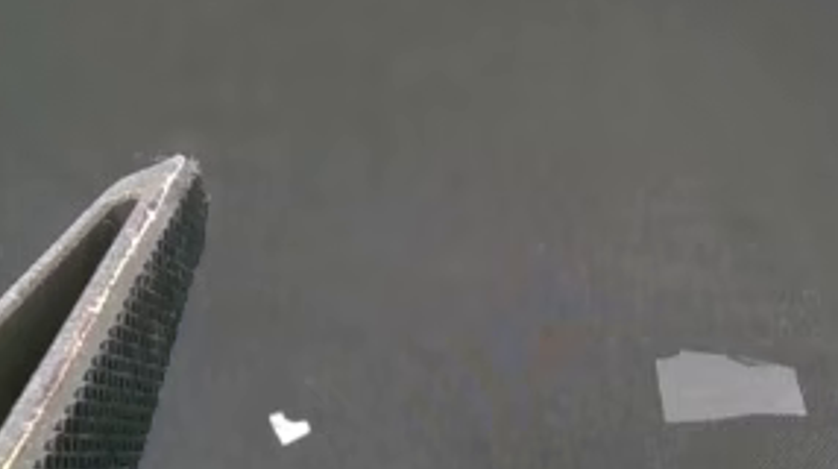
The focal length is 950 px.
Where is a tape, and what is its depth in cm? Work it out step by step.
Position in the image: (731, 385)
Opposite edges: (658, 388), (798, 380)
Span in pixels = √((798 − 658)² + (388 − 380)²) = 140 px
Actual span ≈ 6.1 cm
Depth = focal length × actual span ÷ span in pixels = 950 × 6.1 ÷ 140 = 41.4 cm
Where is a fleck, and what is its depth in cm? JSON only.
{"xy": [291, 432], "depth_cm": 37.7}
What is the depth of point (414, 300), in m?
0.424
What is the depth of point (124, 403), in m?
0.101
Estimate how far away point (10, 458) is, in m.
0.080
